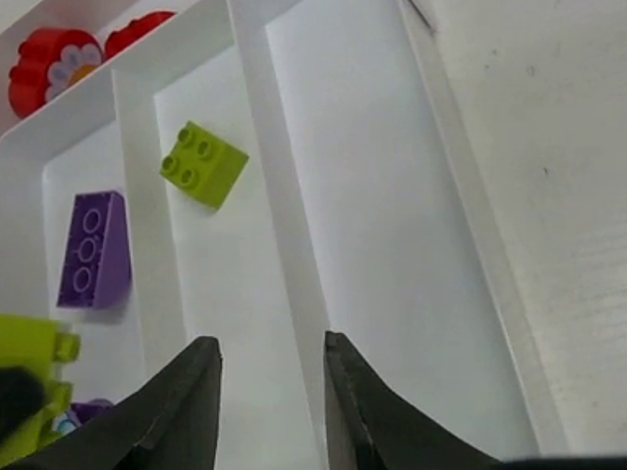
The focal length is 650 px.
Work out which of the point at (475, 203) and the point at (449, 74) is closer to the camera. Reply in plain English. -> The point at (475, 203).
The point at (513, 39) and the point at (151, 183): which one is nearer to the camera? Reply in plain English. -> Closer: the point at (513, 39)
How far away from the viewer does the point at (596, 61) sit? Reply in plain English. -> I'd say 9.9 in.
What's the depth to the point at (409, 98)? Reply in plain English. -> The point at (409, 98) sits about 11.3 in away.
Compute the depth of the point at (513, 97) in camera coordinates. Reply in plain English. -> I'd say 10.5 in.
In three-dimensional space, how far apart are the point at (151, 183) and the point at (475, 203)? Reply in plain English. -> Estimated: 6.9 in.
